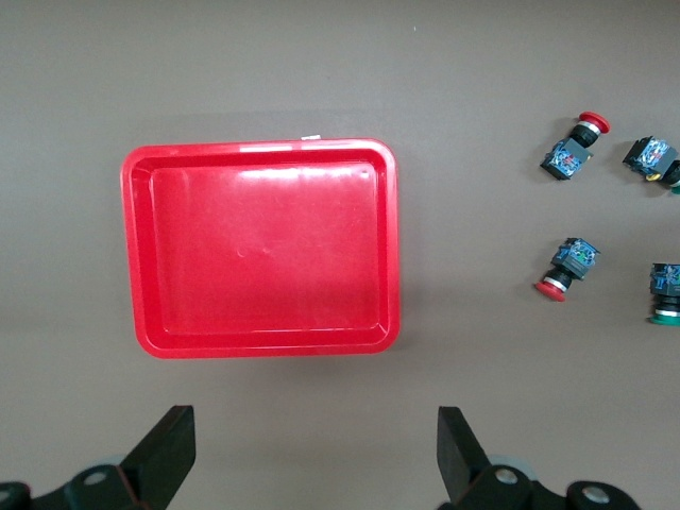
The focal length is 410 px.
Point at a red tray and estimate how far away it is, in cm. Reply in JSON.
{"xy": [139, 254], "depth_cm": 50.2}
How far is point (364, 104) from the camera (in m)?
0.504
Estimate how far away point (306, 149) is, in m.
0.481
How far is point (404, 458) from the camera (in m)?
0.565
